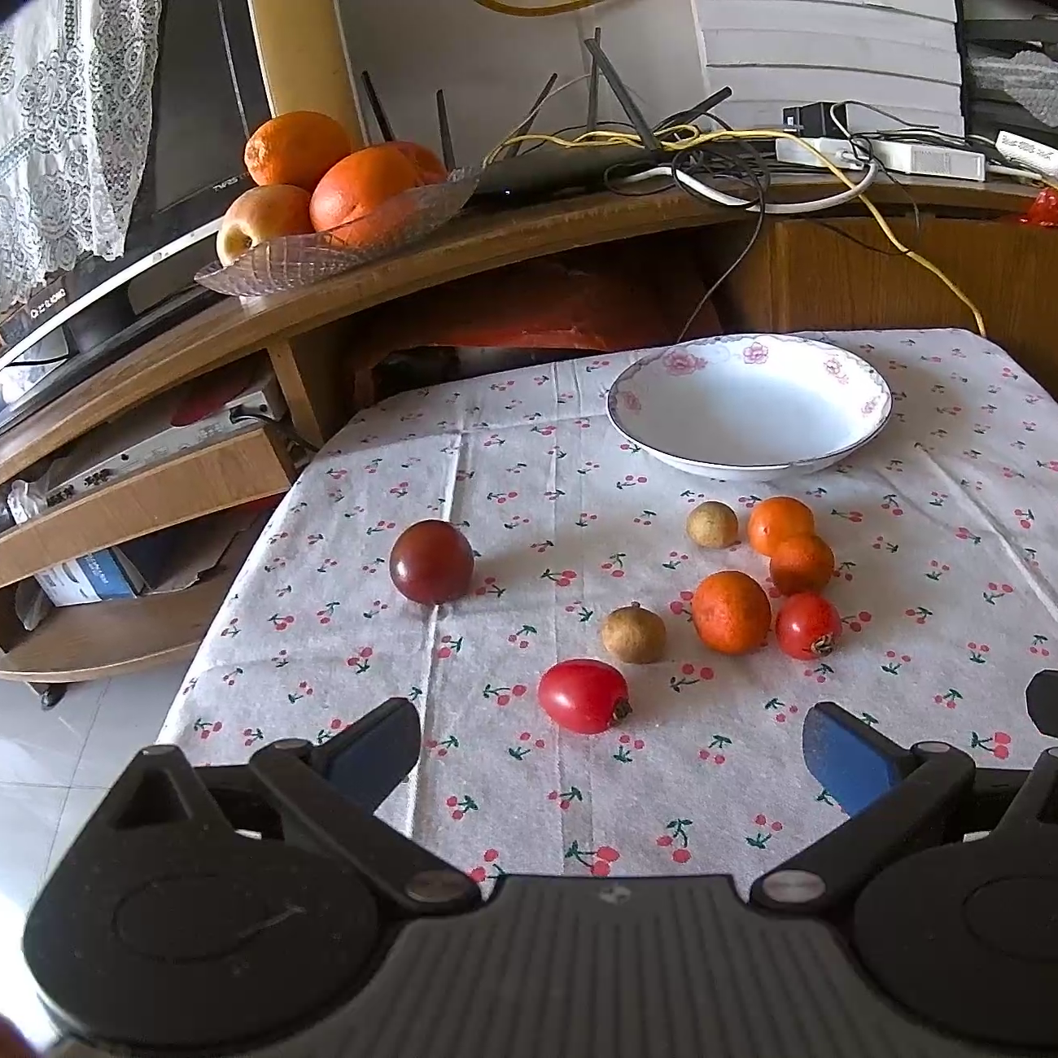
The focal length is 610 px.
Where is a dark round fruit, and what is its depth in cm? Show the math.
Location: (430, 562)
Edges: (421, 520), (441, 604)
Size in the image = sqrt((441 - 421)^2 + (604 - 520)^2) = 86 px
Actual size: about 4.2 cm
Depth = focal length * actual size / size in the image = 610 * 4.2 / 86 = 29.8 cm
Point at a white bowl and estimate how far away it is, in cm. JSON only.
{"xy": [749, 404], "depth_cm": 40.2}
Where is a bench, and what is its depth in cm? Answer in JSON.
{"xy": [976, 522], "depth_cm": 29.1}
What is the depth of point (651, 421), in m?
0.391
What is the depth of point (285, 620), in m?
0.301
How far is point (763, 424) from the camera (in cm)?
38.3
